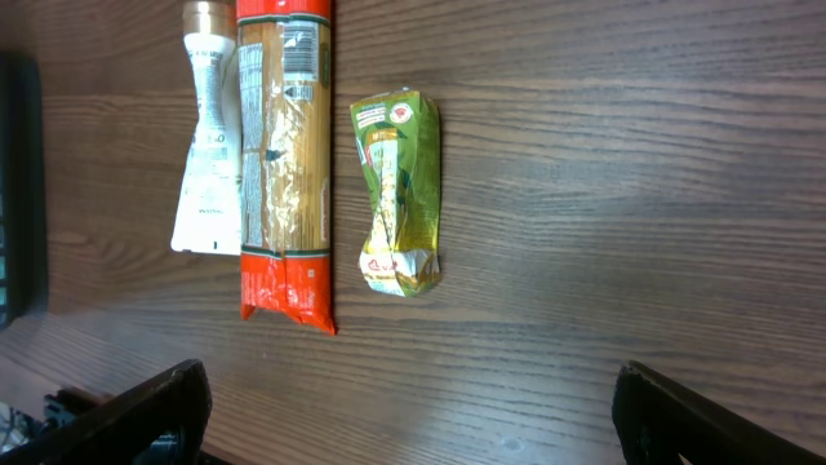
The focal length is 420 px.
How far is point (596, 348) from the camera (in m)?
0.276
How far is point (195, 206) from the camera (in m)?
0.366
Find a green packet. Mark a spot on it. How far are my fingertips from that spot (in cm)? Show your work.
Where the fingertips would meet: at (408, 384), depth ≈ 9.5 cm
Green packet: at (394, 116), depth ≈ 27.6 cm
Forward = object depth − fingertip depth = 27.6 − 9.5 = 18.1 cm
Right of the fingertips ≈ -1.0 cm
Down from the fingertips ≈ -11.0 cm
Distance = √(forward² + right² + down²) = √(18.1² + (-1.0)² + (-11.0)²) = 21.2 cm
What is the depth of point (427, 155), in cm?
28.9
